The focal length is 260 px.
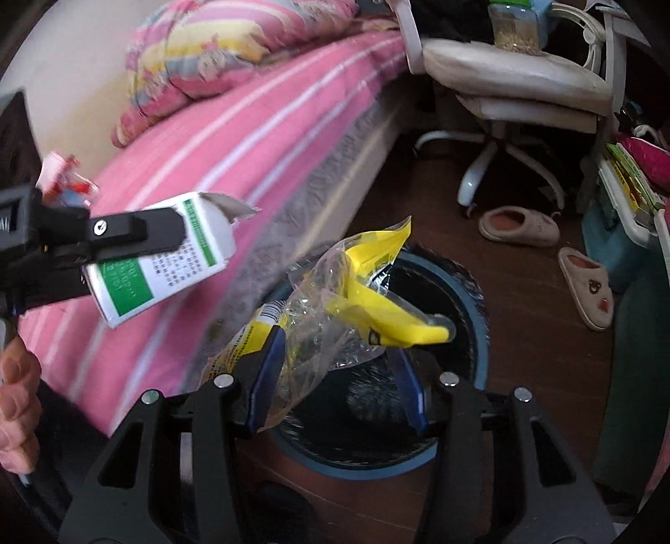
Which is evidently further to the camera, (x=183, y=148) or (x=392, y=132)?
(x=392, y=132)

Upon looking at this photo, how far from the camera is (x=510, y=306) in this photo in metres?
0.50

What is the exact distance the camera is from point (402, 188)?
32.21 inches

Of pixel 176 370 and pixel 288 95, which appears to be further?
pixel 288 95

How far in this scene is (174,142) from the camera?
0.30 meters

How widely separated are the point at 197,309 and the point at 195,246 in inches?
7.74

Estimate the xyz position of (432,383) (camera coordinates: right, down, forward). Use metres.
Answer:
(0.031, 0.037, 0.073)

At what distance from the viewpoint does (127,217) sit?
76 millimetres

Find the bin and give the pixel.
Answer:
(473, 377)

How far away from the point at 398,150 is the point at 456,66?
64.1cm

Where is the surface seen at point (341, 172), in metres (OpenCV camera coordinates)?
(0.012, -0.199, 0.507)

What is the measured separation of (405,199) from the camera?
0.79 metres

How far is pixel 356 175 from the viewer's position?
0.54m

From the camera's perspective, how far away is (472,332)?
24.0cm

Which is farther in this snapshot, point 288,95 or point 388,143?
point 388,143

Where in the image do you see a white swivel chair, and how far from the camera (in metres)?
[515,88], 0.301 metres

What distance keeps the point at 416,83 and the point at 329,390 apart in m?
1.21

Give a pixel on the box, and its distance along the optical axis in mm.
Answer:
(168, 260), 98 mm

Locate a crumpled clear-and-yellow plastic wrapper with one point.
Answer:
(352,310)

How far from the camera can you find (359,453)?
229 mm

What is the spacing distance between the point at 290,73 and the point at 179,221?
0.46m
